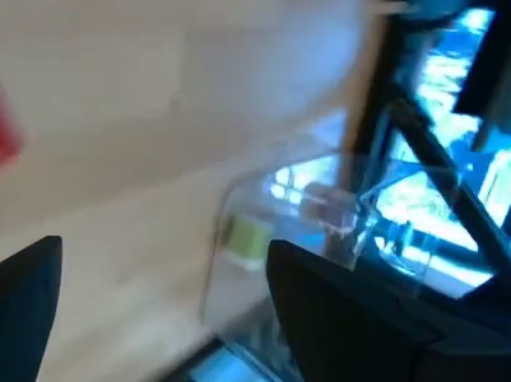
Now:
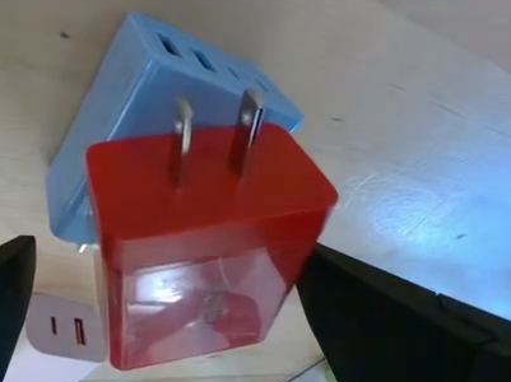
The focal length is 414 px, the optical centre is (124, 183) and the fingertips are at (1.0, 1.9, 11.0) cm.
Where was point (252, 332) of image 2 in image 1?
[4, 148]
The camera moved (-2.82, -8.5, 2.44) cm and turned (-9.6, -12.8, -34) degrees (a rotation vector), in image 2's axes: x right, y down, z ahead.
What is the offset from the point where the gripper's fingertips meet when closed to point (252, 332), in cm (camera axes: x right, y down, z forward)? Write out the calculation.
Same point in image 1: (4, 148)
Lens distortion: small
Corrected for the turn = (4, 148) rotated by (9.6, 12.8, 34) degrees = (152, 47)
Parallax in y = 47 - 332 = -285 px
Pixels from centre = 47 - 183 = -136 px
Depth = (focal length * move down - pixels from centre * move ahead) / parallax = (414 * (-8.5) - (-136) * 2.44) / (-285) = (-3519 - (-331.84)) / (-285) = -3187.16 / (-285) = 11.2 cm
Right of the camera = (x - centre x) * depth / focal length = (252 - 124) * 11.2 / 414 = 3.5 cm
Down from the camera = (y - centre y) * depth / focal length = (332 - 183) * 11.2 / 414 = 4.0 cm
From the fingertips = (right, down, depth) - fingertips = (3.5, 4.0, 11.2) - (1.0, 1.9, 11.0) = (2.5, 2.1, 0.2) cm
Would closing now pinch that exact spot? no
